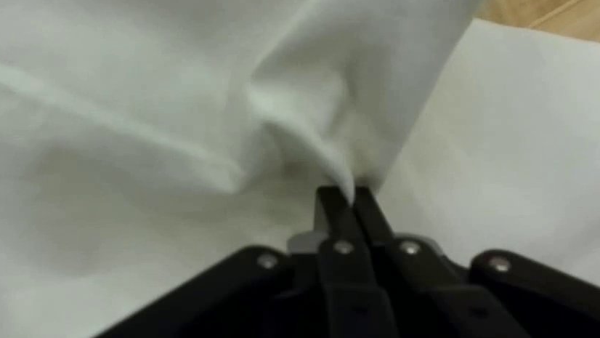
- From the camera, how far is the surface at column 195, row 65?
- 7 inches.
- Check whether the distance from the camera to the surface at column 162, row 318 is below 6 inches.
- Yep.
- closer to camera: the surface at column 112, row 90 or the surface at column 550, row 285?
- The surface at column 550, row 285.
